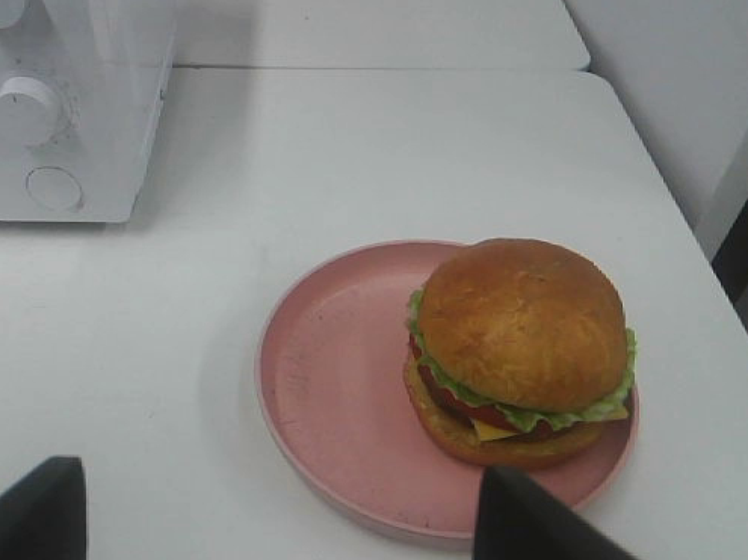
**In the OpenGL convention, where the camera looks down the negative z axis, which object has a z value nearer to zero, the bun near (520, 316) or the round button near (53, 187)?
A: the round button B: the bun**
B

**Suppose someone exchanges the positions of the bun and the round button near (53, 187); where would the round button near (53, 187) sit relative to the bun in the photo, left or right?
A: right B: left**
A

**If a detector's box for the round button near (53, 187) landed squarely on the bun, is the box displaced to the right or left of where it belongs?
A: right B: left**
A

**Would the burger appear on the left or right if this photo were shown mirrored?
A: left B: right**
A

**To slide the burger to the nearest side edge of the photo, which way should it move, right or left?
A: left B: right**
B

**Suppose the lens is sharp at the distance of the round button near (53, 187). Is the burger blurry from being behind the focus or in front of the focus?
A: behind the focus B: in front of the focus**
B

